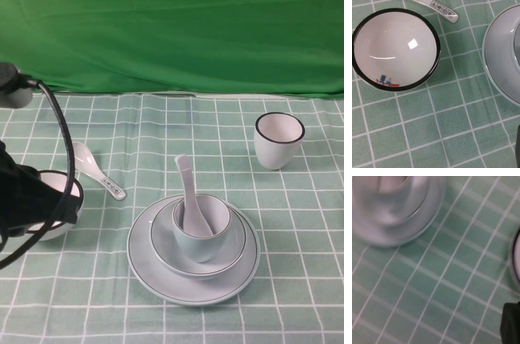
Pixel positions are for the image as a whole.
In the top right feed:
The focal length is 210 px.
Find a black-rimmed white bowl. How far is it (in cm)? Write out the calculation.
Position in the image: (394, 46)
Edge pixels: (384, 9), (405, 90)
Apparent span = √((405 − 384)² + (90 − 9)²) = 84 px
Physical span ≈ 11.3 cm
Depth = focal length × physical span ÷ apparent span = 210 × 11.3 ÷ 84 = 28.2 cm
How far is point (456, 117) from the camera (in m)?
0.313
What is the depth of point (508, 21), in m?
0.340
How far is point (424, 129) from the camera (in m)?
0.304
